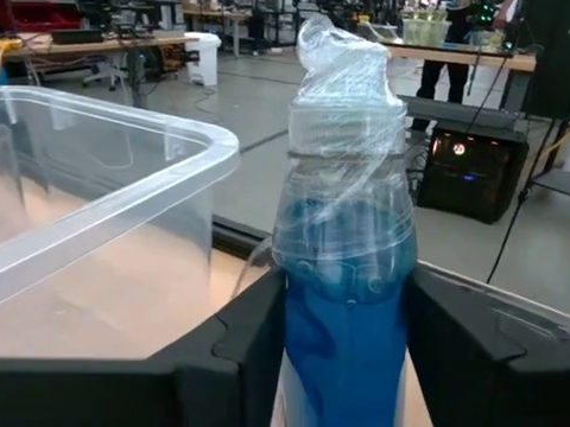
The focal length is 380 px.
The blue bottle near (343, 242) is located 2.4 centimetres from the end effector's fingertips.
